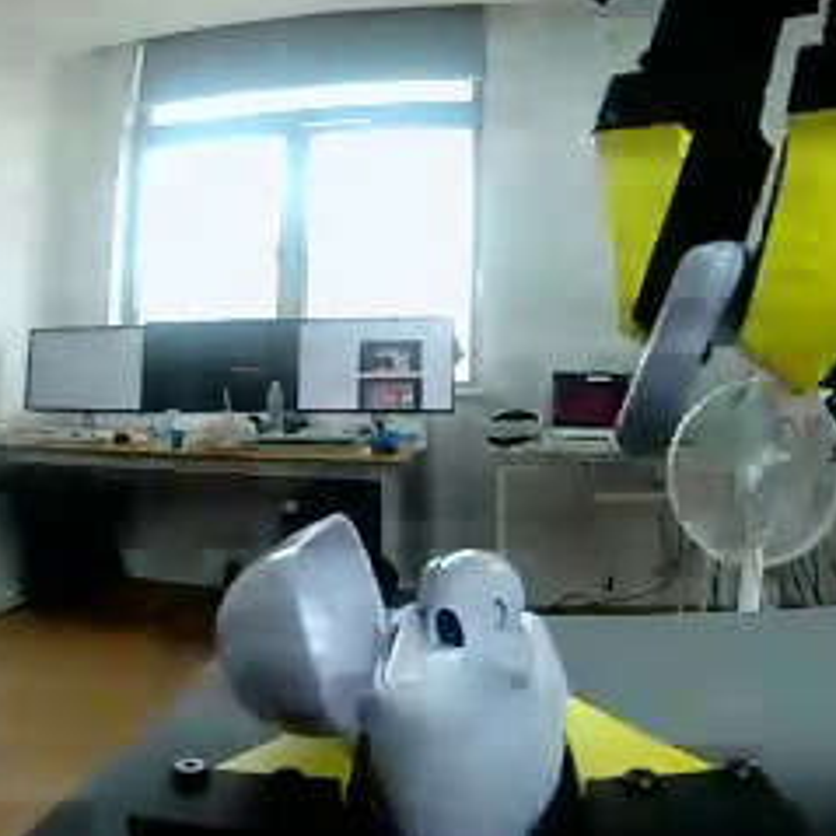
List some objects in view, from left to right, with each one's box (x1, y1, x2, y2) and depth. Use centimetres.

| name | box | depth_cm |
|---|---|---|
| computer monitor | [24, 325, 143, 413] | 259.8 |
| computer monitor | [140, 318, 301, 413] | 259.2 |
| computer monitor | [290, 318, 455, 413] | 258.7 |
| computer monitor | [549, 371, 630, 430] | 270.1 |

